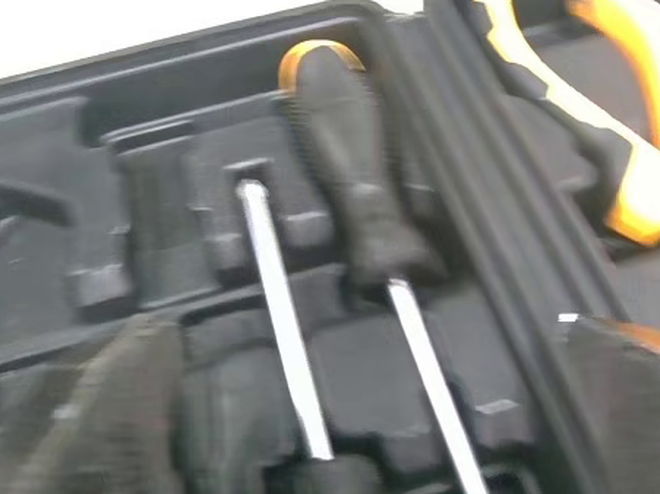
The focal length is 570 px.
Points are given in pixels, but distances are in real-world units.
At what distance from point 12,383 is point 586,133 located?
156 millimetres

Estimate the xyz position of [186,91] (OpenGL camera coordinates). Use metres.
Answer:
(-0.044, 0.048, -0.181)

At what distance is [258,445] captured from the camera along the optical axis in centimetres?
11.6

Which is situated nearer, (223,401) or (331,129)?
(223,401)

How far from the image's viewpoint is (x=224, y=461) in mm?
115

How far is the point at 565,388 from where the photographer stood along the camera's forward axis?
0.110 meters

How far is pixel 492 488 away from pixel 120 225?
108 mm

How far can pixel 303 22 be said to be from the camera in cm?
17.9

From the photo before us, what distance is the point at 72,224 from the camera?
15.2 cm

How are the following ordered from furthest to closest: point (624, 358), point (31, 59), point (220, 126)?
point (31, 59)
point (220, 126)
point (624, 358)

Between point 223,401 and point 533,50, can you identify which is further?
point 533,50

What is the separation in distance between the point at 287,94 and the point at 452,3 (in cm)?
5.7

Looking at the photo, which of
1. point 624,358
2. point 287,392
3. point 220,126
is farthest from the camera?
point 220,126

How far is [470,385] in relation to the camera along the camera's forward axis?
11.8 centimetres

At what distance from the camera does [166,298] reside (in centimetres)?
14.8

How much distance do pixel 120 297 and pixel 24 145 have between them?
0.199 ft

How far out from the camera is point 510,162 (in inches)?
5.51

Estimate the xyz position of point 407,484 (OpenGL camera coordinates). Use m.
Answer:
(0.016, -0.048, -0.115)

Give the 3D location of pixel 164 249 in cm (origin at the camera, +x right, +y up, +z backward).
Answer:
(-4.5, -0.1, -15.6)

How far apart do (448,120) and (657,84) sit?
5.9cm

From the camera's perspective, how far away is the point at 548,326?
11.7cm

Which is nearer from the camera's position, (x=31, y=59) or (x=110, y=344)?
(x=110, y=344)

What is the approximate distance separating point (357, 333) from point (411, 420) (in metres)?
0.022
